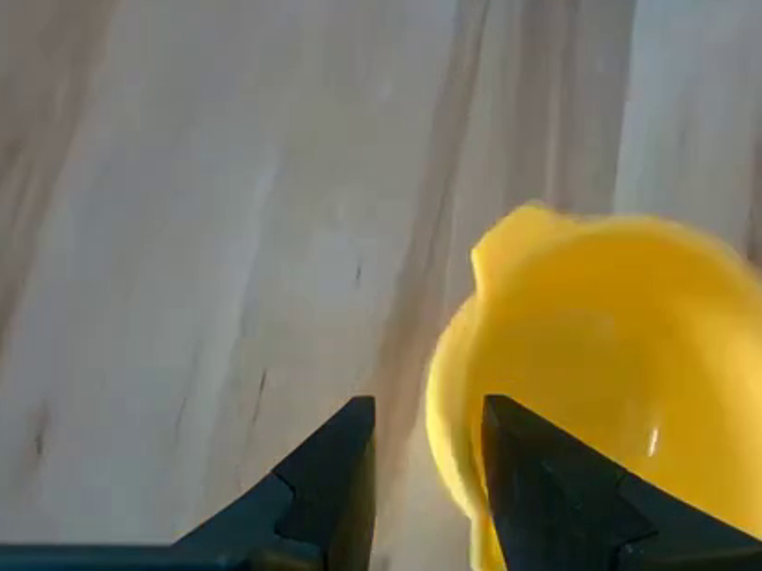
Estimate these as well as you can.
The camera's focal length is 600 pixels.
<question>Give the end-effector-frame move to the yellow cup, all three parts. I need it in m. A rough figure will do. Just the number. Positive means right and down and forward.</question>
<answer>(+0.04, -0.01, +0.03)</answer>
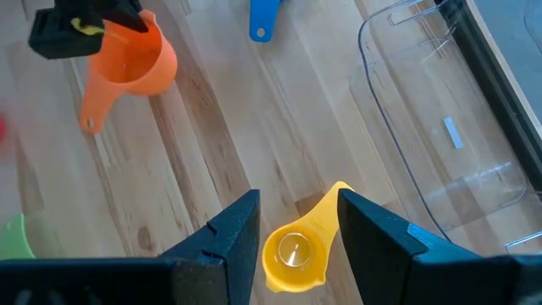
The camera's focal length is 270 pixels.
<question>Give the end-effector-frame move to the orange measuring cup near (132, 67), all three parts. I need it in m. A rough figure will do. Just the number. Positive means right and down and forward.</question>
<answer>(-0.19, -0.04, +0.26)</answer>
